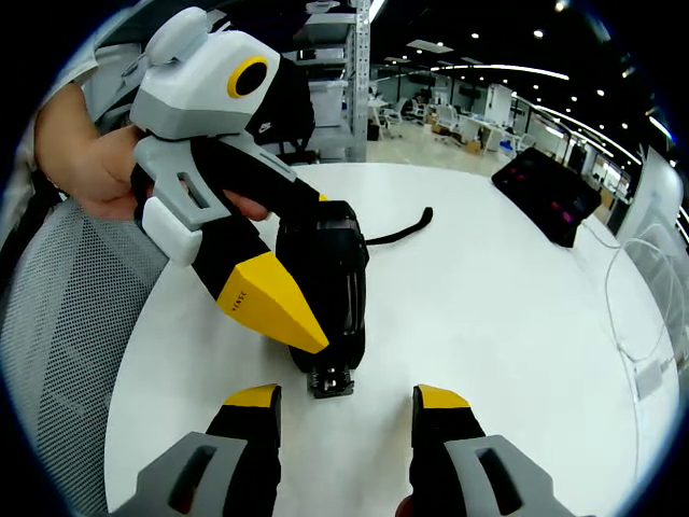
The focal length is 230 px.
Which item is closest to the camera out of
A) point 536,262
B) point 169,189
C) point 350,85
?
point 169,189

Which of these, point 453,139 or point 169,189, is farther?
point 453,139

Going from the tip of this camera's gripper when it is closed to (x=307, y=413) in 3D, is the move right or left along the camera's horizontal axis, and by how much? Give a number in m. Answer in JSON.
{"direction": "left", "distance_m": 0.030}

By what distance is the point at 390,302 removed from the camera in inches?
7.26

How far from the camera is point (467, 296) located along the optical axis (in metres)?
0.19

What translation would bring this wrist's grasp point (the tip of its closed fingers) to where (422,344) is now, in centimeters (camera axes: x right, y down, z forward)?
(5.1, -0.9, 3.2)

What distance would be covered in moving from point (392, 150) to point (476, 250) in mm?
3111

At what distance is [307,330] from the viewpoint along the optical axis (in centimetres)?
8.9

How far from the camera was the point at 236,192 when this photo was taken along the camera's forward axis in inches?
5.49

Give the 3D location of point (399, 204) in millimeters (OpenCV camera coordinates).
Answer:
(72, -96, 300)

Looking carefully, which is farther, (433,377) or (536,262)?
(536,262)

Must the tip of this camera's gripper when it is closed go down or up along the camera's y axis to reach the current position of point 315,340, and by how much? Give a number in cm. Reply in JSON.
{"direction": "up", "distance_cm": 3.4}

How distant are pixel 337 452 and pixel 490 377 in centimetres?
12.0

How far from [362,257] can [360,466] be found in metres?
0.12

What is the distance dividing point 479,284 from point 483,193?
0.25 metres

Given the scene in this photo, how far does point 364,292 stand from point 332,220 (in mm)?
43

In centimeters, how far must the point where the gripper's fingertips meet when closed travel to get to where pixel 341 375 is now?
0.8

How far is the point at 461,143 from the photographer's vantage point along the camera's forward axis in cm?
339.1

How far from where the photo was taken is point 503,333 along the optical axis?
159 mm

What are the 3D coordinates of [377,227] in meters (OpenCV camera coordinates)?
(0.034, -0.053, 0.258)

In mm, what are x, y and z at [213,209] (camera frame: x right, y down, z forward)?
(-57, -27, 82)

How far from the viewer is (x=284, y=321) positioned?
0.284 feet

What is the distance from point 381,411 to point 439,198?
30.5cm

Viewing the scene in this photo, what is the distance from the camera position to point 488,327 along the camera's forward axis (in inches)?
6.44

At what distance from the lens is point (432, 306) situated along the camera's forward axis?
7.13 inches

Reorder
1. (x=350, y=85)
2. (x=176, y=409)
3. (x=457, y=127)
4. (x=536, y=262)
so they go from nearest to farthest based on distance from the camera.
(x=176, y=409)
(x=536, y=262)
(x=350, y=85)
(x=457, y=127)
